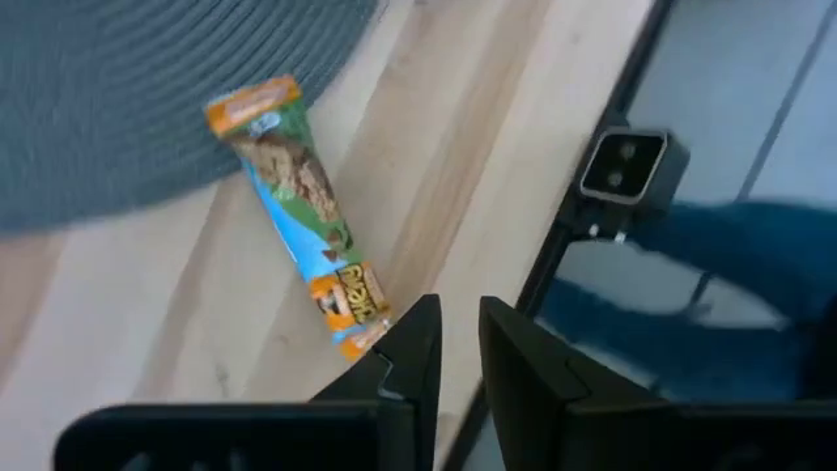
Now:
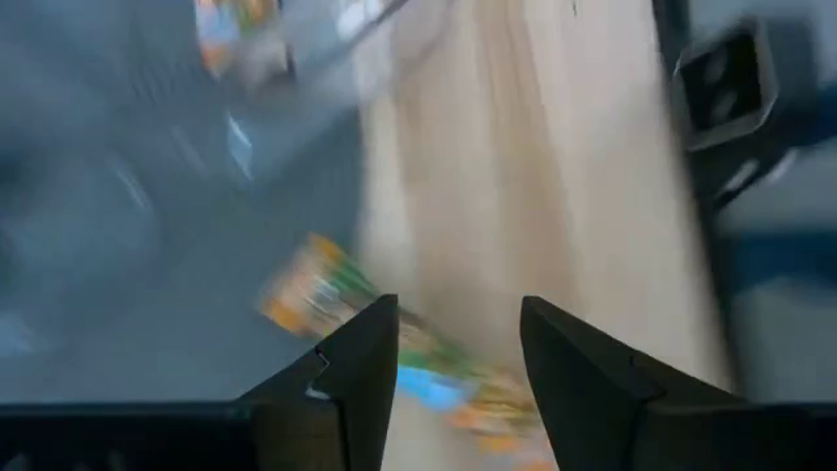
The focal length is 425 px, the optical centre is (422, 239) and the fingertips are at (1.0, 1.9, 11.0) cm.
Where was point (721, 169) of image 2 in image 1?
[585, 218]
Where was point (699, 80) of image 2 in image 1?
[613, 151]
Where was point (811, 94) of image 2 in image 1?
[666, 201]
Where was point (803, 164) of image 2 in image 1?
[625, 245]
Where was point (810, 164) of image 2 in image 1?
[628, 247]
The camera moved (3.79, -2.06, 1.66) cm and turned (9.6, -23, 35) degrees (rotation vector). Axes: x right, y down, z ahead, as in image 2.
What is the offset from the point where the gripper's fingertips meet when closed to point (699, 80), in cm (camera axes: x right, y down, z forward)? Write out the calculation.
Match in image 1: (613, 151)
Lens distortion: small
Without the rotation = (613, 151) rotated by (-9.6, 23, -35) degrees = (752, 35)
Shift in x = 752 - 699 = 53 px
Pixels from centre = 752 - 422 = 330 px
Depth = (focal length * move right - pixels from centre * move ahead) / shift = (425 * 3.79 - 330 * 1.66) / 53 = (1610.75 - 547.8) / 53 = 1062.95 / 53 = 20.1 cm
Right of the camera: about 13.3 cm
Down from the camera: about -7.6 cm
Offset = (right, down, depth) - fingertips = (13.3, -7.6, 20.1) - (1.0, 1.9, 11.0) = (12.3, -9.5, 9.1) cm
Between the fingers? no
